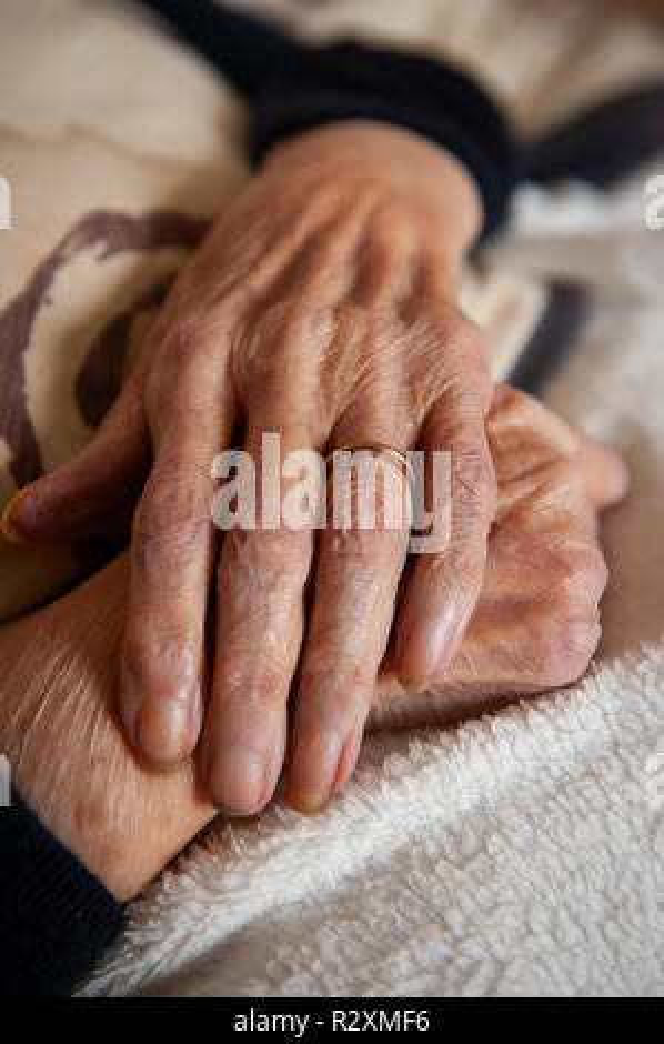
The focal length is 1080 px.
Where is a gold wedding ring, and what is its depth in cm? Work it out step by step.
Pixel: (376, 449)
Opposite edges: (332, 449), (411, 465)
Span in pixels = √((411 - 332)² + (465 - 449)²) = 81 px
True span ≈ 1.9 cm
Distance = focal length × true span / span in pixels = 1080 × 1.9 / 81 = 25.3 cm
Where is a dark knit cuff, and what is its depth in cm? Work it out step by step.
Pixel: (391, 103)
Opposite edges: (267, 74), (514, 145)
Span in pixels = √((514 - 267)² + (145 - 74)²) = 257 px
True span ≈ 9.3 cm
Distance = focal length × true span / span in pixels = 1080 × 9.3 / 257 = 39.1 cm
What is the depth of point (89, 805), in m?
0.227
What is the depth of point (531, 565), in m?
0.263
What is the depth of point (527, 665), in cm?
25.2
